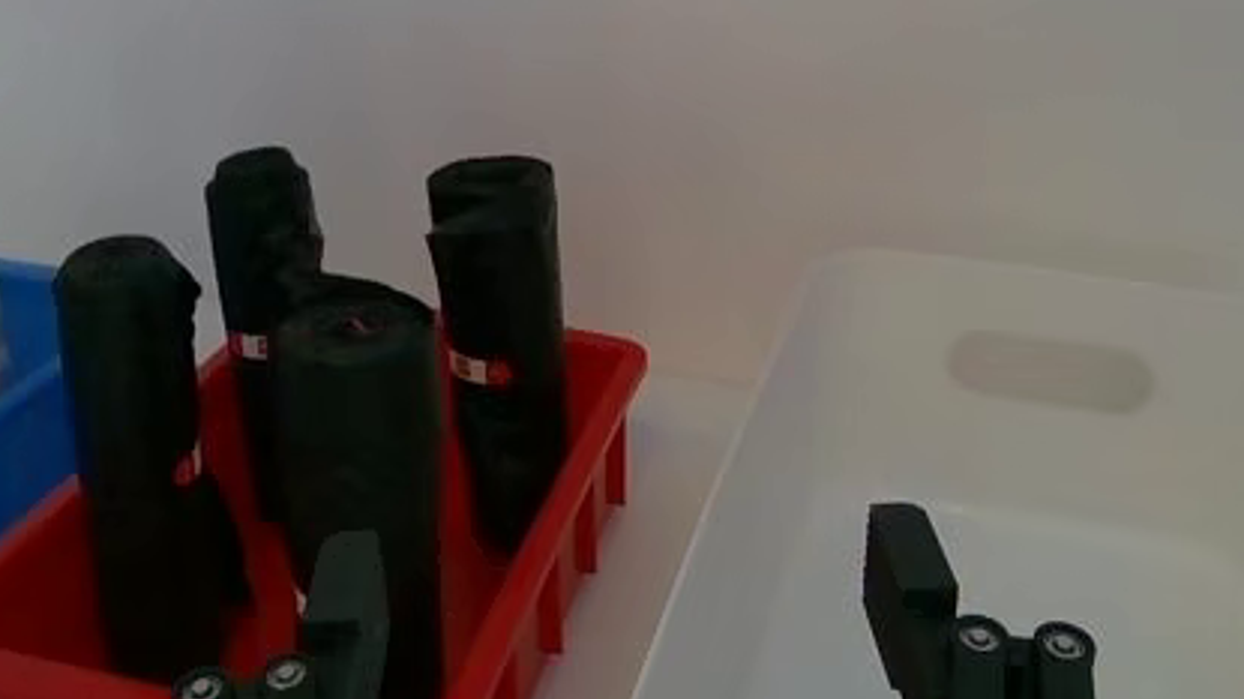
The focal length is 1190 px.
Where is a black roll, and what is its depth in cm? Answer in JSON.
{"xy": [358, 382], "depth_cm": 31.6}
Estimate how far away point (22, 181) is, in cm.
71.2
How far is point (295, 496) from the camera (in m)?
0.336
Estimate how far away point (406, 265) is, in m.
0.651
